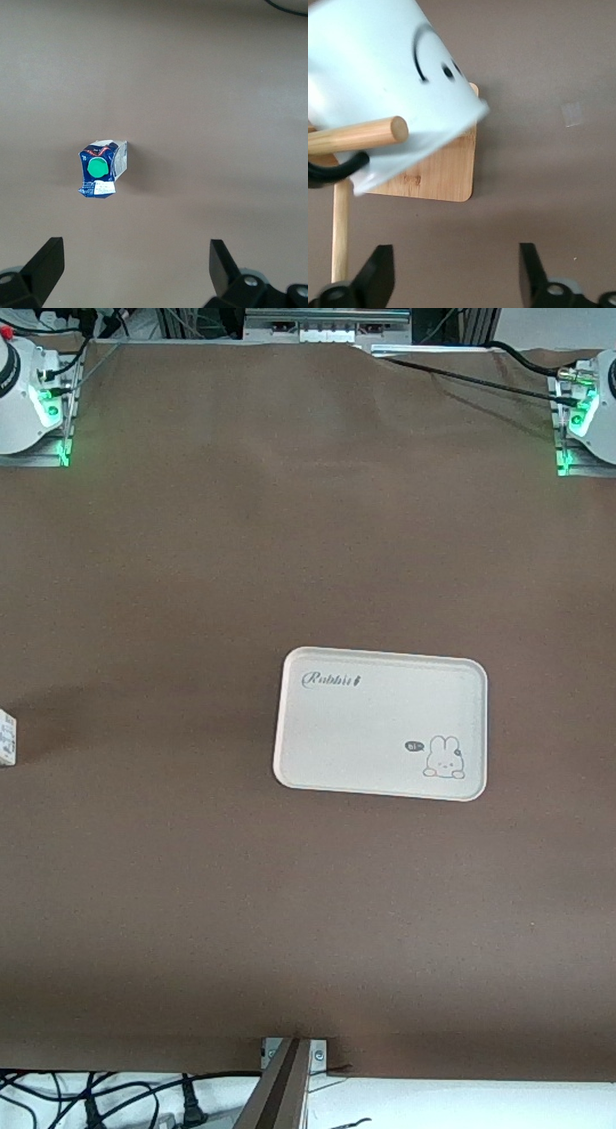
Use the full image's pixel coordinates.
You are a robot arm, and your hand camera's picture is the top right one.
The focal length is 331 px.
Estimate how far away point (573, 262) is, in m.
0.441
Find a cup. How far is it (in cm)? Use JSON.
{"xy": [373, 63], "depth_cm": 14.6}
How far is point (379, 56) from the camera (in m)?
0.147
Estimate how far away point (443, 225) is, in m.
0.457
